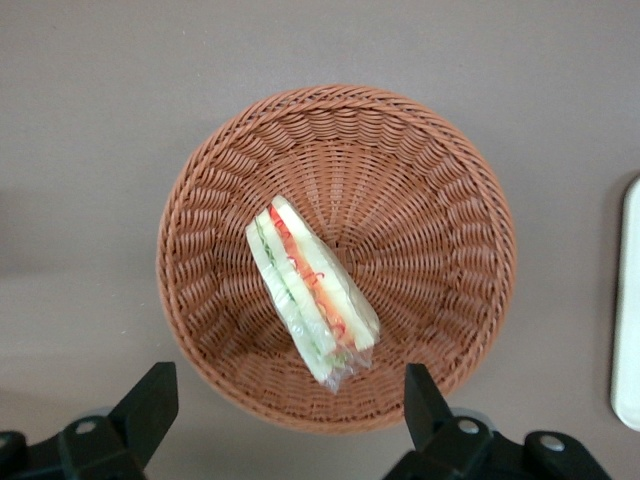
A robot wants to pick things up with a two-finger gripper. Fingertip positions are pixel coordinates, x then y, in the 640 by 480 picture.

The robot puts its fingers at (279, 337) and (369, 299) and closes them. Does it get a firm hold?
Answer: Yes

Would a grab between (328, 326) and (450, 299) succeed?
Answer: No

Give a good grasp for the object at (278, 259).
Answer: [[280, 341], [364, 283]]

